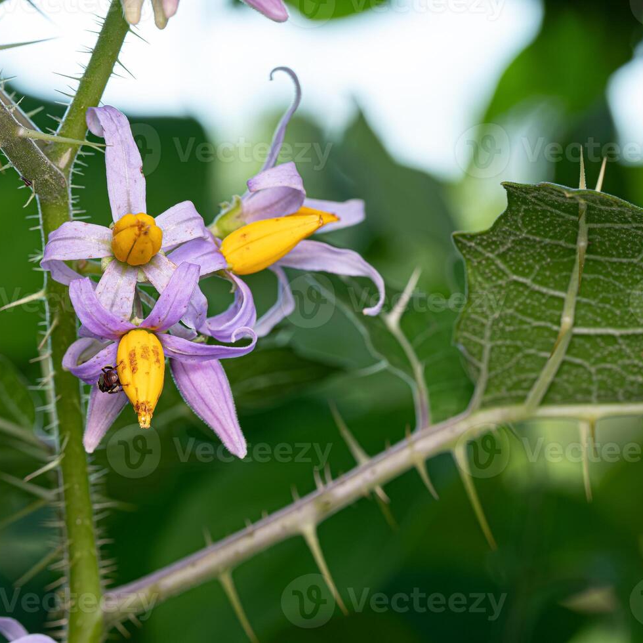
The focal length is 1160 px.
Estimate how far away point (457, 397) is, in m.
0.123
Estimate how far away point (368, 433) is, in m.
0.150
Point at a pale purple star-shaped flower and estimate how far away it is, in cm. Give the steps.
Location: (302, 256)
Edge pixels: (256, 334), (295, 73)
Apparent size = √((295 − 256)² + (334 − 73)²) = 264 px
Real size ≈ 2.3 cm
Depth = focal length × real size / apparent size = 1160 × 2.3 / 264 = 10.1 cm
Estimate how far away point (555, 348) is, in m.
0.114
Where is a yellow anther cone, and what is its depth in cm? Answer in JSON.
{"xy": [271, 239], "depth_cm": 9.7}
